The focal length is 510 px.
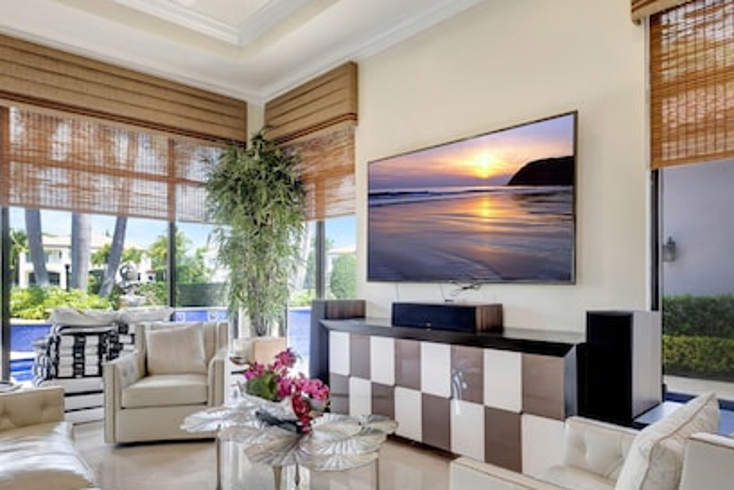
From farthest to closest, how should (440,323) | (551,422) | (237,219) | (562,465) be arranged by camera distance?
(237,219) > (440,323) > (551,422) > (562,465)

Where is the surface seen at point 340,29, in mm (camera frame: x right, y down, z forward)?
(-208, -1666, 4138)

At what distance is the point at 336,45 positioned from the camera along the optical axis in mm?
4456

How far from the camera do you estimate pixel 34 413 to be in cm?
257

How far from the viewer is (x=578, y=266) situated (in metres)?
2.97

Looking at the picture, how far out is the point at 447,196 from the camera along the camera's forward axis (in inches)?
143

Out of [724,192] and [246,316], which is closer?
[724,192]

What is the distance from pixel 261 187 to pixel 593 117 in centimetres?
307

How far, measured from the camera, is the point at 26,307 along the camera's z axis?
14.1 ft

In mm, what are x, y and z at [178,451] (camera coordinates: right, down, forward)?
(-1248, 1373, 3324)

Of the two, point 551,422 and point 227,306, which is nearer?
point 551,422

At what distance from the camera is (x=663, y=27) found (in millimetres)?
2715

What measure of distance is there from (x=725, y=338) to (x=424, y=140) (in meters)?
2.34

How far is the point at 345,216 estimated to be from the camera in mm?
4756

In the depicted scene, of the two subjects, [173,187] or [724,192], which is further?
[173,187]

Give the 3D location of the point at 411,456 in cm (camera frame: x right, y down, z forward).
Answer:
(29, 136, 320)

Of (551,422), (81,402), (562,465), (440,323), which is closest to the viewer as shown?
(562,465)

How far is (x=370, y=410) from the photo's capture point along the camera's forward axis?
12.0ft

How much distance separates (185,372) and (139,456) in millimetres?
729

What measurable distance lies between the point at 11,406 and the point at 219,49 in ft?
11.0

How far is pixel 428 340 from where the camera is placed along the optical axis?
327 centimetres

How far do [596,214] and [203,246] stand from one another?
154 inches

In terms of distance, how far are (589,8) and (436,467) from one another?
9.23ft
